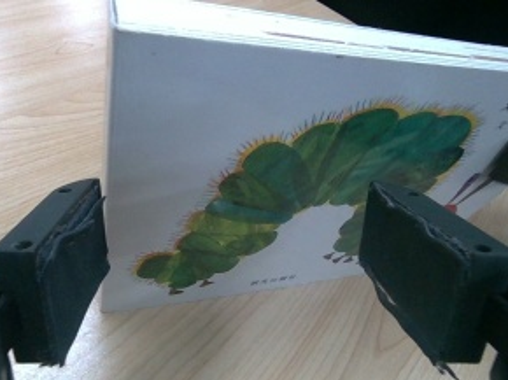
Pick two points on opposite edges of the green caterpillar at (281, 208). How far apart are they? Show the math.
Actual size ≈ 12.2 cm
Edge pixels: (144, 256), (461, 147)
Size in pixels = √((461 − 144)² + (256 − 147)²) = 335 px
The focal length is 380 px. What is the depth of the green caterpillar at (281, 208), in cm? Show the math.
Distance = focal length × actual size ÷ size in pixels = 380 × 12.2 ÷ 335 = 13.8 cm
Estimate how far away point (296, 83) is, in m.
0.086
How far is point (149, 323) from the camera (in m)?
0.169
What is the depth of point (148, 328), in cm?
16.7
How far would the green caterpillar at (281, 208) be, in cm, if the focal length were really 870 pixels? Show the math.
Distance = focal length × actual size ÷ size in pixels = 870 × 12.2 ÷ 335 = 31.7 cm
